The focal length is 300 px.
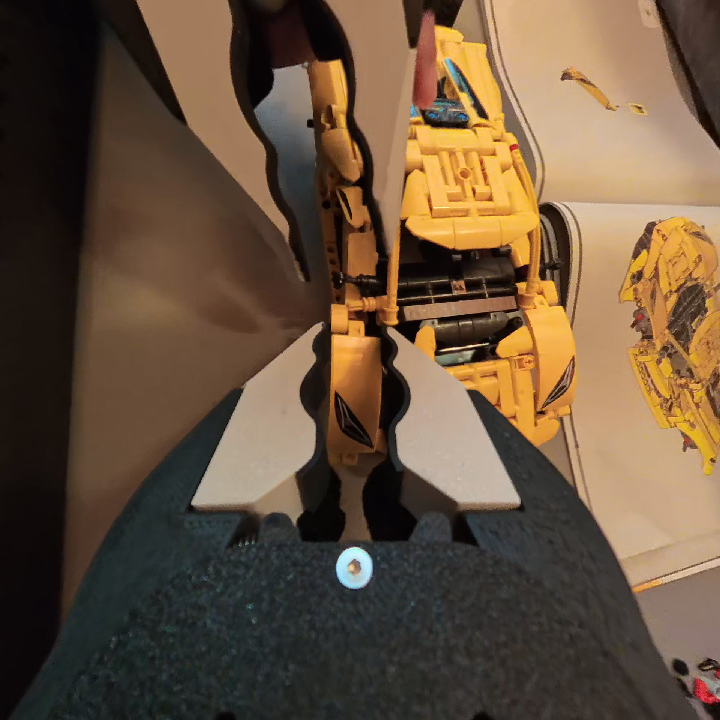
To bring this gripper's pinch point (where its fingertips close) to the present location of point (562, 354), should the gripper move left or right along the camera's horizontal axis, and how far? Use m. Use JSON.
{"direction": "right", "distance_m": 0.110}

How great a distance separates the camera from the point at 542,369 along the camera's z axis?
160 millimetres

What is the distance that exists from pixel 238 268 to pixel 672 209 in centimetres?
30.4

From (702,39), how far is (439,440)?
476 mm

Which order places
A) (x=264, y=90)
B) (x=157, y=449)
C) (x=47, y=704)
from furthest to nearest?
(x=157, y=449) > (x=264, y=90) > (x=47, y=704)

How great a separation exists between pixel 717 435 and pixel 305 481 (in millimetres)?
326

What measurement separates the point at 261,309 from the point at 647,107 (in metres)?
0.372

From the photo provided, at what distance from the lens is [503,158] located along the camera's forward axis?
14.8 cm

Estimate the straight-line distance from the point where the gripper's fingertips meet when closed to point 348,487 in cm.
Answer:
9.1

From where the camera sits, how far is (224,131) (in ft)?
0.327

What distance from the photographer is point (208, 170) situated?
0.615 ft

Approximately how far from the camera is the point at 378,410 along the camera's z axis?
142 mm

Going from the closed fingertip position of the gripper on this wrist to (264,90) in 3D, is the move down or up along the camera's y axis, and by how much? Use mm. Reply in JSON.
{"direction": "up", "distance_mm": 99}

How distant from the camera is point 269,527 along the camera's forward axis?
2.30 inches

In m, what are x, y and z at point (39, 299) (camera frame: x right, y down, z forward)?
(-0.154, -0.029, 0.146)

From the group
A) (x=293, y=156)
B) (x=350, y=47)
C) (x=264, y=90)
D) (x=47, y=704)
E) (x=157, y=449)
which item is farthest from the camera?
(x=293, y=156)

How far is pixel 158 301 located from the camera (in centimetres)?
16.9

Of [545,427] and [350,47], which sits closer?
[350,47]

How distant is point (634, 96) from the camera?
26.5cm

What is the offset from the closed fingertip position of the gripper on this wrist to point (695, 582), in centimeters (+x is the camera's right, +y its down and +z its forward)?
(23.0, 16.7, 5.4)

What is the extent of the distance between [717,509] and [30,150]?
47.9cm

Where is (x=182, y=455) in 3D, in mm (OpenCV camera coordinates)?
(-43, 23, 73)

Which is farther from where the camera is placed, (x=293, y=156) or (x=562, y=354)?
(x=293, y=156)

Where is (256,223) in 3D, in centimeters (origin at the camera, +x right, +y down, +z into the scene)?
(-6.4, -8.5, 18.7)

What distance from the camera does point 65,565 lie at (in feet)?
0.466

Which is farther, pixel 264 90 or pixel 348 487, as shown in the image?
pixel 348 487

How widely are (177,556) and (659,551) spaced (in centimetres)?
29.4
